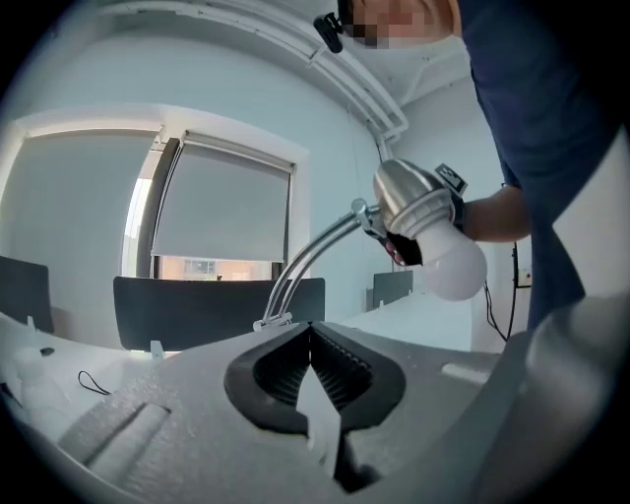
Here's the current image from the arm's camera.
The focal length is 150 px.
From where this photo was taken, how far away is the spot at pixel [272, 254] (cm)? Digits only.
86.8
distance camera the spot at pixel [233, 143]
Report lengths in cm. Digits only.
70.5
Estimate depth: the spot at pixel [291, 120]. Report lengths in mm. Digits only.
779
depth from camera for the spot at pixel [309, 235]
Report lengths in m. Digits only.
0.773
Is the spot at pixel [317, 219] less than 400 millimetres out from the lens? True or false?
False
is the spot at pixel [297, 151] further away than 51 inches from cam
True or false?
False
